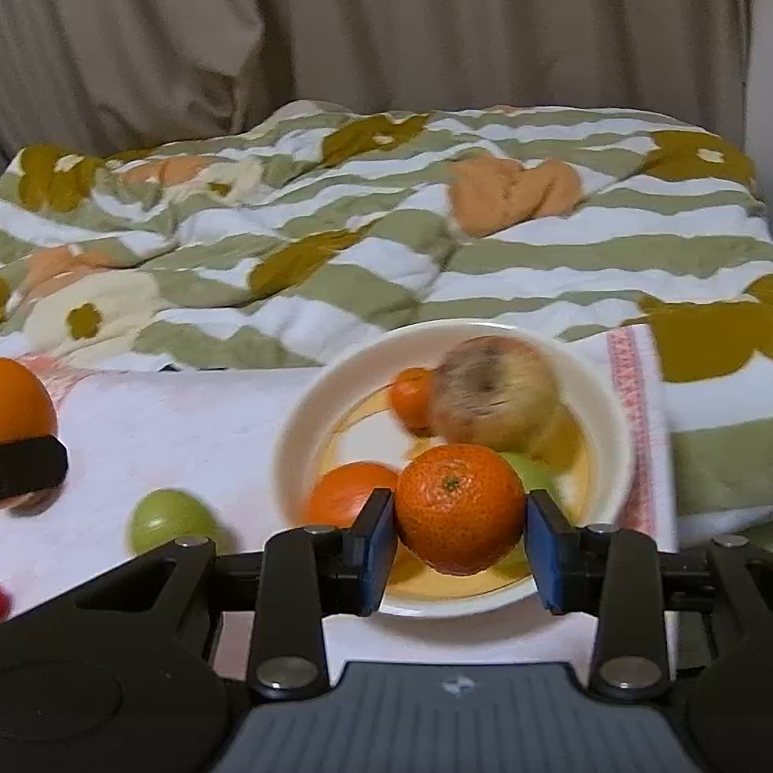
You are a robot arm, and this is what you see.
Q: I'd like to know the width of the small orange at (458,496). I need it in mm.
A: 29 mm
